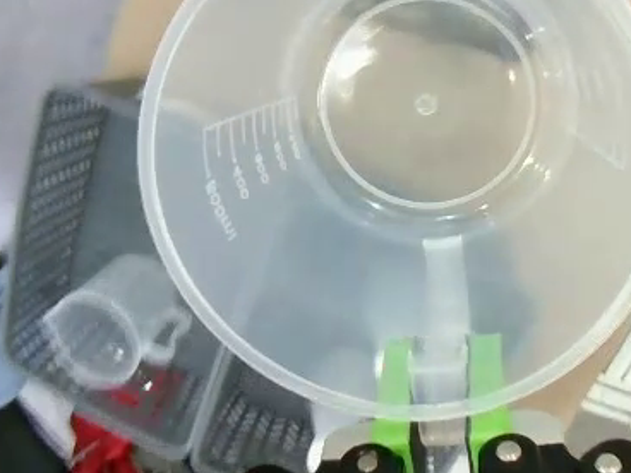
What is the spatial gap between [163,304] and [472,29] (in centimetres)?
51.1

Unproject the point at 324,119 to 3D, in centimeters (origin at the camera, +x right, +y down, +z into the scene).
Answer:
(0.3, -3.6, 19.0)

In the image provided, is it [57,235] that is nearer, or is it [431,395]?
[431,395]

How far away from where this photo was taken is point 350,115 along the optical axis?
0.623ft

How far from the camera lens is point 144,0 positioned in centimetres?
56.5

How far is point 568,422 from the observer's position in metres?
0.64

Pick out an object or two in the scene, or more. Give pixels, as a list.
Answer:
- measuring beaker [412, 115]

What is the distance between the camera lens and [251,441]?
645 millimetres

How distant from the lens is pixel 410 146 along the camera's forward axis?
0.19m

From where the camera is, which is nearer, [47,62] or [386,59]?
[386,59]

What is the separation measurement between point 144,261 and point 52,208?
0.12m

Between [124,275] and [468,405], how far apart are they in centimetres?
53.8

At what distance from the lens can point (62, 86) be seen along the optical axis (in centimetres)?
47.8

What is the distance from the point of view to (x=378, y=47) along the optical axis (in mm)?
180

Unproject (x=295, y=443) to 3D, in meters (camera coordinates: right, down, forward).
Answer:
(-0.025, 0.227, 0.663)

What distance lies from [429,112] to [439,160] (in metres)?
0.02

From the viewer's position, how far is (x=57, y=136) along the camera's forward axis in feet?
1.73
